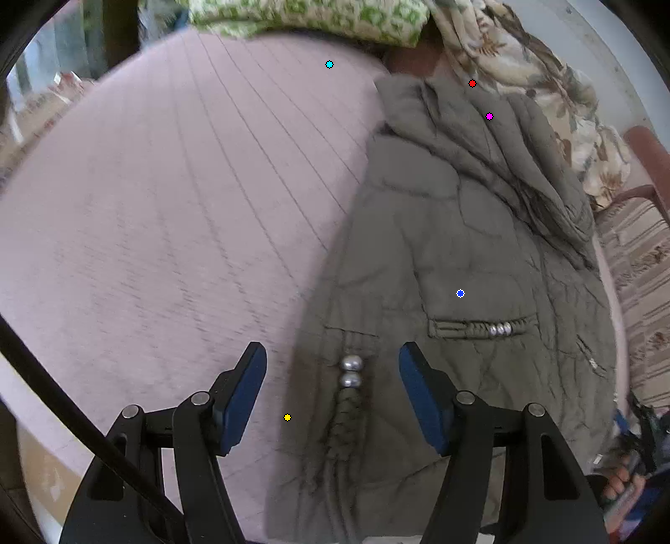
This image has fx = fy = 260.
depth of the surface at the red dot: 0.37m
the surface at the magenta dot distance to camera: 0.23m
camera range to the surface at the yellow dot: 0.14m
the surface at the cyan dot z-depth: 0.33m
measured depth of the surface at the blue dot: 0.17m
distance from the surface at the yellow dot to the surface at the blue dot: 0.15m
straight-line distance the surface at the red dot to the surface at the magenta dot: 0.28m
